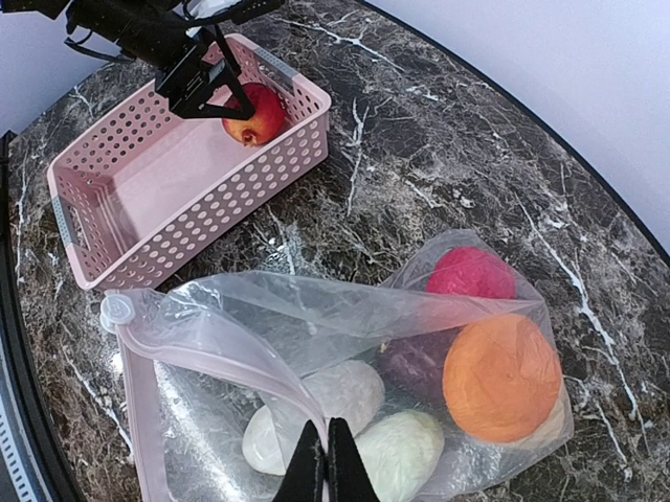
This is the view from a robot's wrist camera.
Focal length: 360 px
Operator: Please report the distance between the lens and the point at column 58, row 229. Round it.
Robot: 40 centimetres
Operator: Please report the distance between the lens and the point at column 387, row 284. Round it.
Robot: 33 centimetres
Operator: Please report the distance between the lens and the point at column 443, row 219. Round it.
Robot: 35 centimetres
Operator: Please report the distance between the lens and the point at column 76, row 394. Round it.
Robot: 31 centimetres
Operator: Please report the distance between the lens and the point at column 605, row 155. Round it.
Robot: 34 centimetres
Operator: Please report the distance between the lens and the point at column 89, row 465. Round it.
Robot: 28 centimetres
